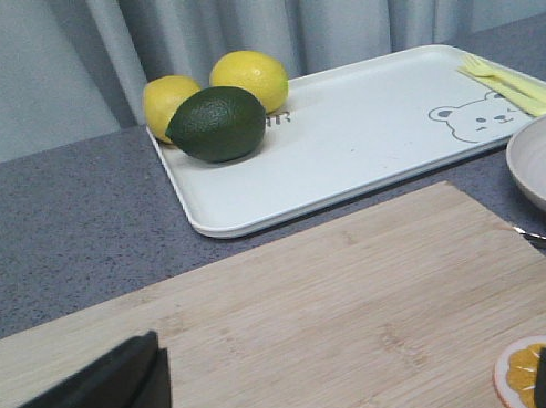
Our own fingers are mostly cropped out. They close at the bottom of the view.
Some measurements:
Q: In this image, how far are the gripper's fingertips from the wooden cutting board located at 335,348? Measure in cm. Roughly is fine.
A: 17cm
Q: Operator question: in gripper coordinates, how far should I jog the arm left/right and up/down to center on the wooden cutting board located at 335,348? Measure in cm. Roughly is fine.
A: 1cm left; 8cm down
